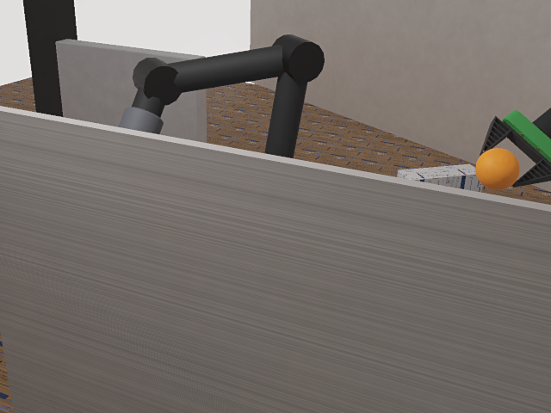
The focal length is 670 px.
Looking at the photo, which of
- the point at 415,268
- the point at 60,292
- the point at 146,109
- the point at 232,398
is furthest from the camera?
the point at 146,109

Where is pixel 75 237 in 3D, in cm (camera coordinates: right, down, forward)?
(-31.8, 4.8, 106.9)

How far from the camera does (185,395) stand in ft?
3.592

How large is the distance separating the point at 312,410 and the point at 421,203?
1.240 feet

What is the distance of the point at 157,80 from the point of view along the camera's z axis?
122.2cm

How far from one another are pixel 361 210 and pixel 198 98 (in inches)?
70.76

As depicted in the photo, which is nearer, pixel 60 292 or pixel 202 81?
pixel 60 292

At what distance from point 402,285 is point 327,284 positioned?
0.103 metres

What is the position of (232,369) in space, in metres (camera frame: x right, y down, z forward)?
(-0.066, 0.249, 1.031)

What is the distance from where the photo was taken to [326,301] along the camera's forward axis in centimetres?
91.1

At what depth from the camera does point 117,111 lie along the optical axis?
2.707 meters

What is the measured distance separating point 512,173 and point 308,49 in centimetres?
42.1

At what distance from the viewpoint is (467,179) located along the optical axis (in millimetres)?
1399

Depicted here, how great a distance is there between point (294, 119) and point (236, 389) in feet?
1.672

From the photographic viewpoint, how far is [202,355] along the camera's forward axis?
3.432 ft

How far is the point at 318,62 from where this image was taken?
1.230 meters

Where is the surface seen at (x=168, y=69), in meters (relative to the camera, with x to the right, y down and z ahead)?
(-0.194, -0.249, 1.223)

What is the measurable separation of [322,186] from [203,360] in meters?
0.374

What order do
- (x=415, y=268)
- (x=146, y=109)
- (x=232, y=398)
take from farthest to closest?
(x=146, y=109)
(x=232, y=398)
(x=415, y=268)

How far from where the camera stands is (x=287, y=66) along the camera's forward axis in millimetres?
1215

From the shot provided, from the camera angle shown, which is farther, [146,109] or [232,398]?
[146,109]

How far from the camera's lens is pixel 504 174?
1036 millimetres

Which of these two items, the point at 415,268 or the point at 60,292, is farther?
the point at 60,292
